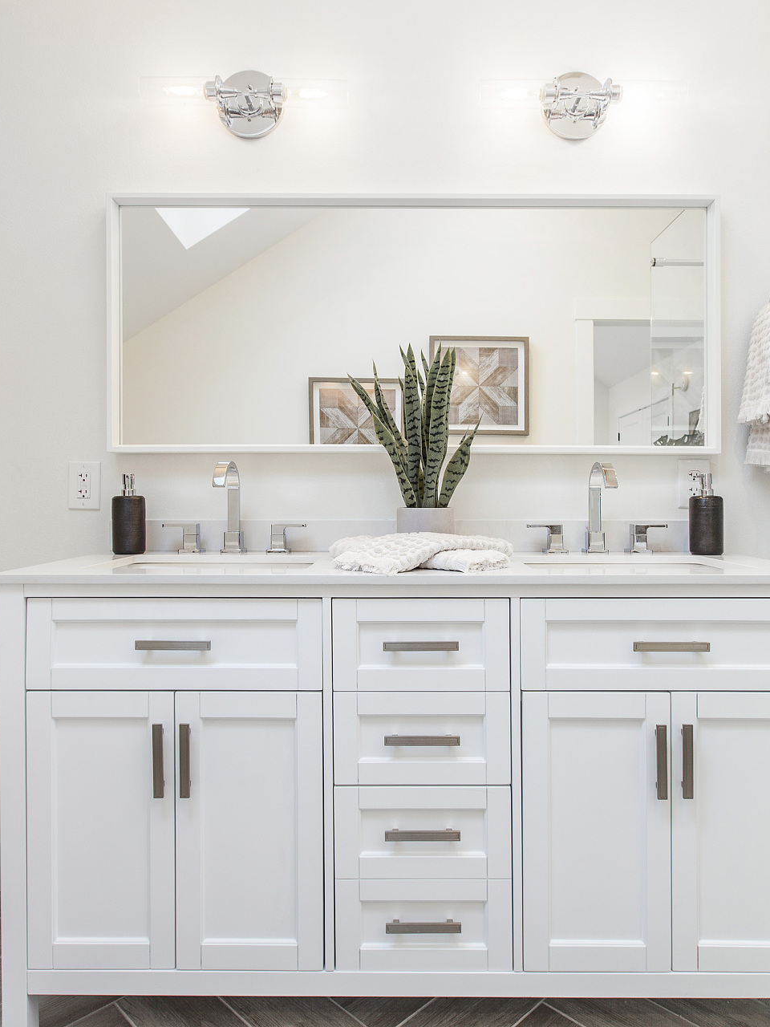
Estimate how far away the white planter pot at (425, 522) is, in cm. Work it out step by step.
Opposite edges: (396, 520), (454, 520)
Actual size ≈ 14.0 cm
Size in the image = 454 − 396 = 58 px
Focal length ≈ 690 px
Distance from the camera = focal length × actual size / size in the image = 690 × 14.0 / 58 = 166.6 cm
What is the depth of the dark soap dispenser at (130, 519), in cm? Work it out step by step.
Opposite edges: (128, 473), (128, 554)
Actual size ≈ 20.5 cm
Size in the image = 554 − 473 = 81 px
Distance from the camera = focal length × actual size / size in the image = 690 × 20.5 / 81 = 174.6 cm
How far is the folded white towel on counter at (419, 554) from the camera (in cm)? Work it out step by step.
Opposite edges: (334, 556), (513, 548)
Actual size ≈ 36.3 cm
Size in the image = √((513 − 334)² + (556 − 548)²) = 179 px
Distance from the camera = focal length × actual size / size in the image = 690 × 36.3 / 179 = 139.9 cm
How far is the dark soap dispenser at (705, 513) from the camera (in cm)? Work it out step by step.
Opposite edges: (706, 474), (705, 555)
Actual size ≈ 20.5 cm
Size in the image = √((706 − 705)² + (555 − 474)²) = 81 px
Distance from the camera = focal length × actual size / size in the image = 690 × 20.5 / 81 = 174.6 cm
